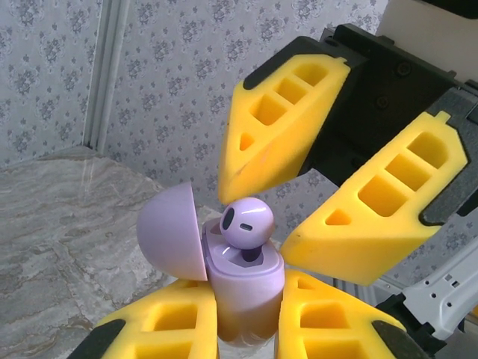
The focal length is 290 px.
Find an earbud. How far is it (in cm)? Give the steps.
Location: (246, 224)
Edges: (228, 242), (266, 205)
Apparent span = √((266 − 228)² + (242 − 205)²) = 53 px
Actual span ≈ 1.5 cm
Depth = focal length × actual span ÷ apparent span = 290 × 1.5 ÷ 53 = 8.2 cm
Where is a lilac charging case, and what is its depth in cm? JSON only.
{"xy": [248, 288], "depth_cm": 7.1}
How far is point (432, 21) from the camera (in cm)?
10.9
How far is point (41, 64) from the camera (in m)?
0.589
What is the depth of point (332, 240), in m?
0.077
